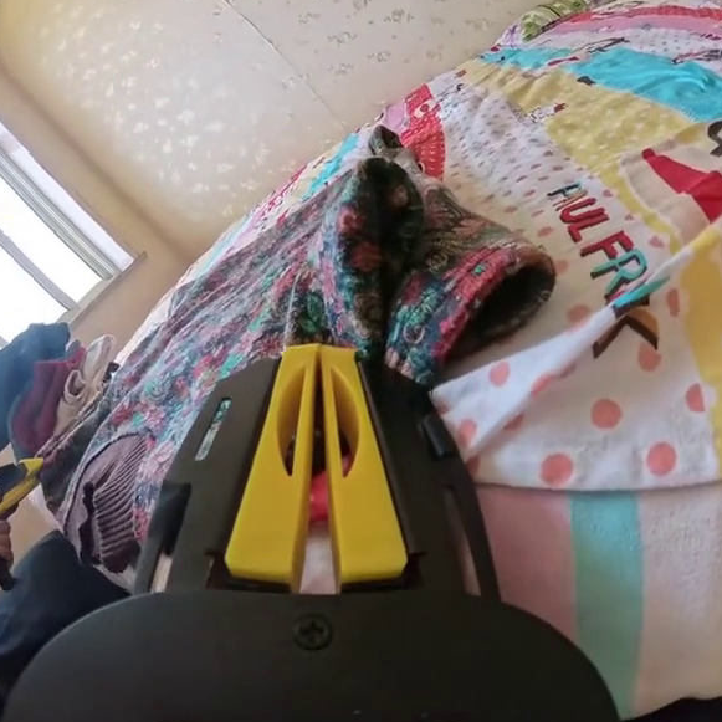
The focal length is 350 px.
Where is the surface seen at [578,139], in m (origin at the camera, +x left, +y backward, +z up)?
(-0.190, -0.232, 0.183)

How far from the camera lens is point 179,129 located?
1.486 metres

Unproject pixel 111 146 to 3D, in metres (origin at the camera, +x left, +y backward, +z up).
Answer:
(1.487, -1.546, 1.355)

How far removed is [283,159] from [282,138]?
0.370 ft

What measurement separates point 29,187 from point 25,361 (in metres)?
1.899

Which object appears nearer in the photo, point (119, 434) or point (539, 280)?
point (539, 280)

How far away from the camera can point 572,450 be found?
0.088 metres

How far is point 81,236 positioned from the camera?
167.1 cm

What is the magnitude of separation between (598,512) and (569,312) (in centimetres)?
7.5

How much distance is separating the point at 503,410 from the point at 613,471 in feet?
0.121

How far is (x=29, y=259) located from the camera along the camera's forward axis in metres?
1.391

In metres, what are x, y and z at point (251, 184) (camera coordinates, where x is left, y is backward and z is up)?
(0.574, -1.707, 0.972)

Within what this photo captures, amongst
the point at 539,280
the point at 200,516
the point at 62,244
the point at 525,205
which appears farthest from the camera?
the point at 62,244

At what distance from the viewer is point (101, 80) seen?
1229mm

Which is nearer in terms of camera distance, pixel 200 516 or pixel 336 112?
pixel 200 516

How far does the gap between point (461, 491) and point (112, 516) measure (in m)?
0.251

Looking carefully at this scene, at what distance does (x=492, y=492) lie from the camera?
0.099 meters

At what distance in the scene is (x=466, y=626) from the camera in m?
0.046

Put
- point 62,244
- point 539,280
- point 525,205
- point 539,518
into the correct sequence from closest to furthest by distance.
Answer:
point 539,518 < point 539,280 < point 525,205 < point 62,244

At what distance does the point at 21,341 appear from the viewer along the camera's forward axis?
1.904 ft

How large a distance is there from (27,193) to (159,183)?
0.926 meters

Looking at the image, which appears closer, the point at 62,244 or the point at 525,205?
the point at 525,205

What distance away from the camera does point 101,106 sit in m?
1.346
